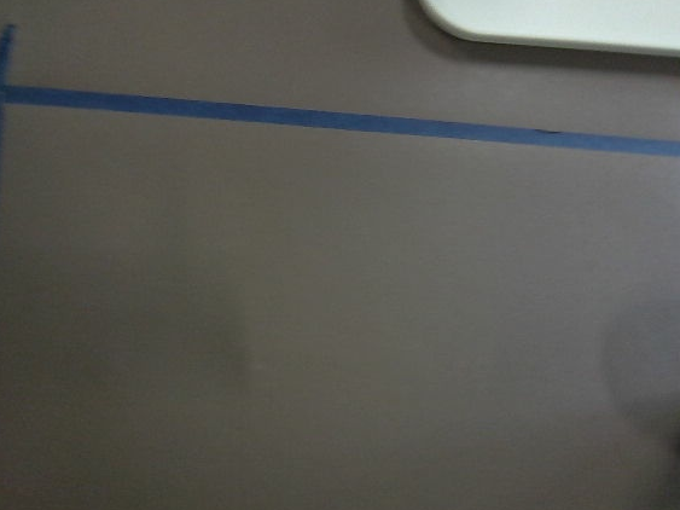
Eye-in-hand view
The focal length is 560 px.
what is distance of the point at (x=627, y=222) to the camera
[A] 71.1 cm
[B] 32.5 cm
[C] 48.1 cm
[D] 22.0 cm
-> [B]
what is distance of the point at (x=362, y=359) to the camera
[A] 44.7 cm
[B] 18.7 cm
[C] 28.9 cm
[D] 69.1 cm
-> [C]
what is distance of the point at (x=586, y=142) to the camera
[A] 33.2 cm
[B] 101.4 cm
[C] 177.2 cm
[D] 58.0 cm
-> [A]
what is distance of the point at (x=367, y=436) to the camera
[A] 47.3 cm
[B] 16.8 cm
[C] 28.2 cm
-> [C]
